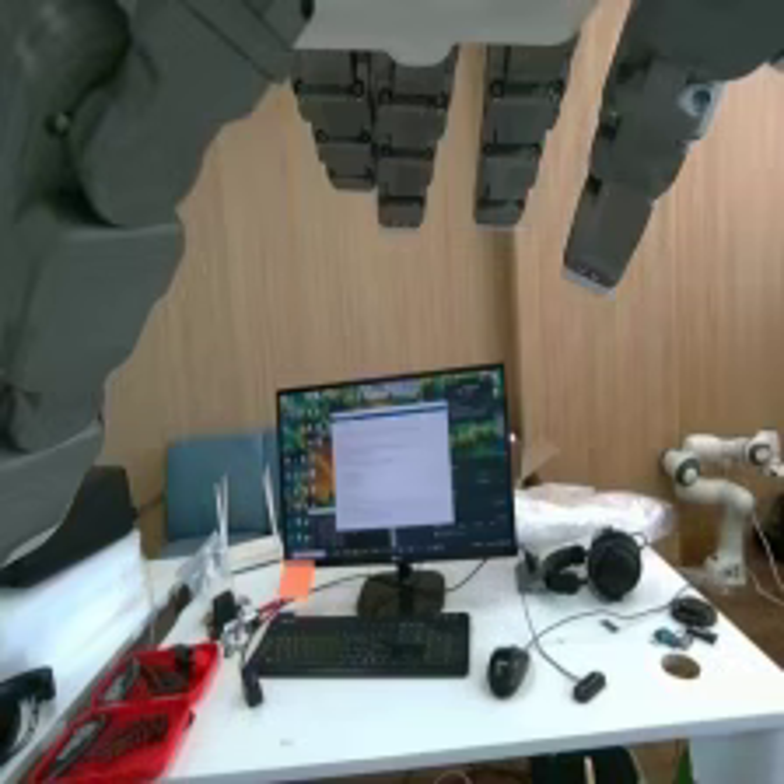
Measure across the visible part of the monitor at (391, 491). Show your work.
Actual size ≈ 52.8 cm
Opposite edges: (283, 500), (510, 482)
Size in the image = √((510 − 283)² + (500 − 482)²) = 228 px
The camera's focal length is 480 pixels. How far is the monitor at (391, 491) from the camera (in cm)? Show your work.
Depth = focal length × actual size ÷ size in the image = 480 × 52.8 ÷ 228 = 111.2 cm
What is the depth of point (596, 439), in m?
2.553
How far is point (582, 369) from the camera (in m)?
2.535
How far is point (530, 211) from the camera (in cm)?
250.4
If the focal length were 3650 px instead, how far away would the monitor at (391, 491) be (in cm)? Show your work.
Depth = focal length × actual size ÷ size in the image = 3650 × 52.8 ÷ 228 = 845.3 cm
